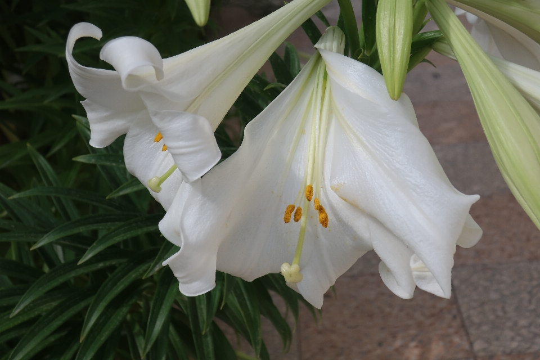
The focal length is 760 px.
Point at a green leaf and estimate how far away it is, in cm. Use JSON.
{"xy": [67, 275], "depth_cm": 48.5}
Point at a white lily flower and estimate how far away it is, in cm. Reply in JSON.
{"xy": [323, 191], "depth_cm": 33.6}
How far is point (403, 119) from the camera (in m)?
0.302
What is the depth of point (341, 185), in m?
0.322
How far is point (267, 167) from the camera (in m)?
0.329
